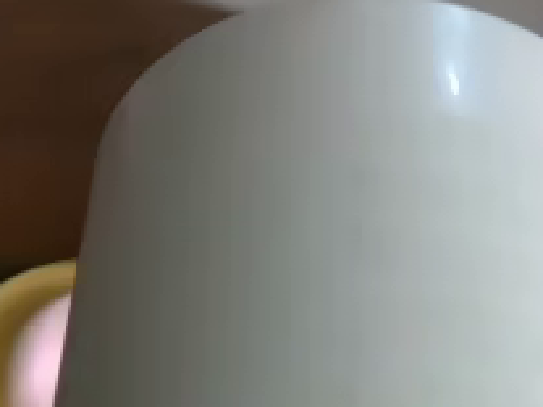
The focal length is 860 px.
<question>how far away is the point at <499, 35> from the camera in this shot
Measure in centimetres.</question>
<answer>It's roughly 9.3 centimetres from the lens.</answer>
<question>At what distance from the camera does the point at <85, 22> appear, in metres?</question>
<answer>The point at <85, 22> sits about 0.618 metres away.</answer>
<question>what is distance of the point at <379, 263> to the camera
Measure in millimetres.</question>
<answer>It's 75 millimetres away.</answer>
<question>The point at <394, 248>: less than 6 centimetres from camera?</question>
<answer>No.</answer>
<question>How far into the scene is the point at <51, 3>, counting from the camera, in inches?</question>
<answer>The point at <51, 3> sits about 23.9 inches away.</answer>
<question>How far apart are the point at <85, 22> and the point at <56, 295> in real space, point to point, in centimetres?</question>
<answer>They're about 25.1 centimetres apart.</answer>
